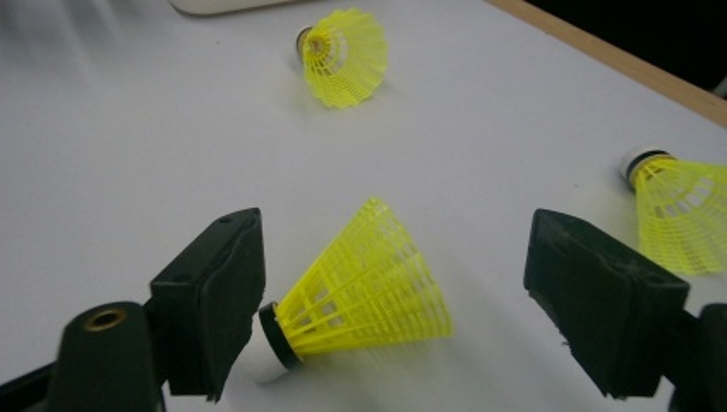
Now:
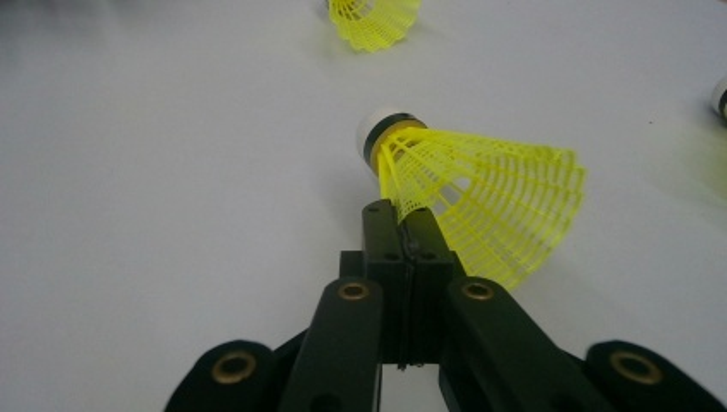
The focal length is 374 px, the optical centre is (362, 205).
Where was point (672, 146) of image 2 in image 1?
[592, 208]
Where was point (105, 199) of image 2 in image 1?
[84, 250]
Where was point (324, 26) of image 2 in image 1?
[297, 79]
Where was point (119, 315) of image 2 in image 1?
hidden
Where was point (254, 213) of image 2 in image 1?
hidden
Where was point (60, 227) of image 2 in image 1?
[37, 279]
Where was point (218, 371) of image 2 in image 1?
on the gripper
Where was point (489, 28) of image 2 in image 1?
[445, 90]
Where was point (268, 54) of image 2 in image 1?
[244, 104]
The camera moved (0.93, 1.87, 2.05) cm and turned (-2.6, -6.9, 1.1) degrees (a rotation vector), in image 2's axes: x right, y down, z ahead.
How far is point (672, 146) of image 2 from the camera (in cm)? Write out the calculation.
Match in image 1: (592, 208)
Lens distortion: small
Corrected for the turn = (592, 208) rotated by (2.6, 6.9, -1.1) degrees = (660, 185)
Shift in y = 185 - 146 = 39 px
Pixels from centre = 185 - 205 = -20 px
Depth = (focal length × move down - pixels from centre × move ahead) / shift = (374 × 1.87 - (-20) × 2.05) / 39 = (699.38 - (-41)) / 39 = 740.38 / 39 = 19.0 cm
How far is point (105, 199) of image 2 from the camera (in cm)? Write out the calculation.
Match in image 1: (84, 250)
Lens distortion: small
Corrected for the turn = (84, 250) rotated by (2.6, 6.9, -1.1) degrees = (150, 235)
Shift in x = 150 - 105 = 45 px
Pixels from centre = 150 - 362 = -212 px
Depth = (focal length × move right - pixels from centre × move ahead) / shift = (374 × 0.93 - (-212) × 2.05) / 45 = (347.82 - (-434.6)) / 45 = 782.42 / 45 = 17.4 cm
